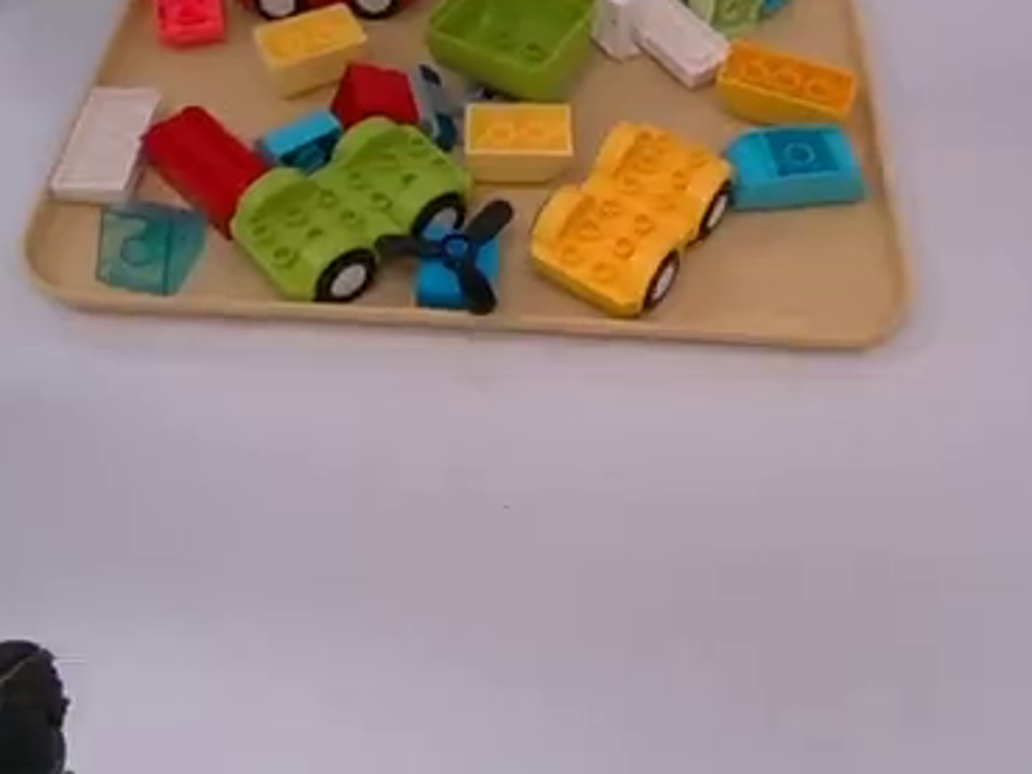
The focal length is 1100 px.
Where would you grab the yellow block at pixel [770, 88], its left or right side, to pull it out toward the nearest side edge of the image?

right

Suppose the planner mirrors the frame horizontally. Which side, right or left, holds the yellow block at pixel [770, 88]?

left

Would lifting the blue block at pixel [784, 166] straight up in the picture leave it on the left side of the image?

no

